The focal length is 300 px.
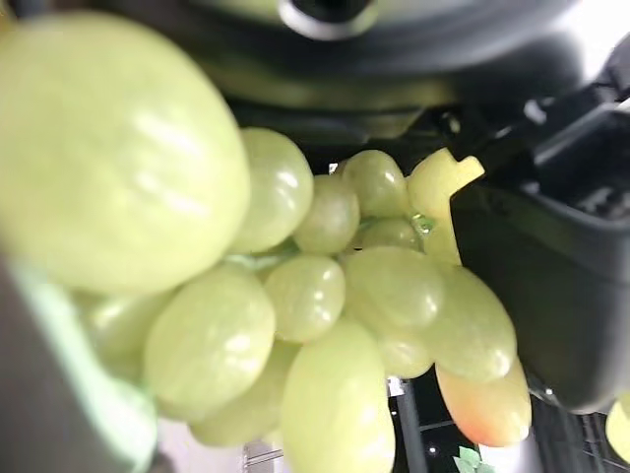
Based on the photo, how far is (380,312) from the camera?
7.1 centimetres

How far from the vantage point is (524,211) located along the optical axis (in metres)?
0.061

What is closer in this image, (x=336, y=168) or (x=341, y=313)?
(x=341, y=313)

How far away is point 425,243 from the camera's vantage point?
0.305 ft

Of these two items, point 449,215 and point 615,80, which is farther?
point 449,215

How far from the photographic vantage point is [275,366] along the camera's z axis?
0.226 feet

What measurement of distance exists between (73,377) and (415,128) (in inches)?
3.18

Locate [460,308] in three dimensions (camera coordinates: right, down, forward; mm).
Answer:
(31, 15, 71)

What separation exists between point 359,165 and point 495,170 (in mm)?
36

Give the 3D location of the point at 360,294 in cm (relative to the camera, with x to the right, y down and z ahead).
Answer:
(0.8, 1.2, 7.3)

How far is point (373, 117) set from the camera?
2.36 inches

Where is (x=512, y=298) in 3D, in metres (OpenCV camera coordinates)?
(0.045, 0.013, 0.073)

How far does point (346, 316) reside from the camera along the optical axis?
7.4cm

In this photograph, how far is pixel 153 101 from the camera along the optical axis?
0.145 feet

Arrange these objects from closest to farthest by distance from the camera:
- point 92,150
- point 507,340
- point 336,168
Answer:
point 92,150, point 507,340, point 336,168

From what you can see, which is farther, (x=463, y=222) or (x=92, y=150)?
(x=463, y=222)

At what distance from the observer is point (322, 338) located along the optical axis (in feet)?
0.224

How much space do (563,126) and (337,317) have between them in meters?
0.060

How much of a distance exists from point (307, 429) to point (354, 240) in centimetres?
4.8

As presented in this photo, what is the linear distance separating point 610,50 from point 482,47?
0.071 ft

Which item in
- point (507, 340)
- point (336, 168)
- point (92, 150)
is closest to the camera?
point (92, 150)

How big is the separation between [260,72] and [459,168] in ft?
0.181

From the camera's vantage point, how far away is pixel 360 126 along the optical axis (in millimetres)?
63
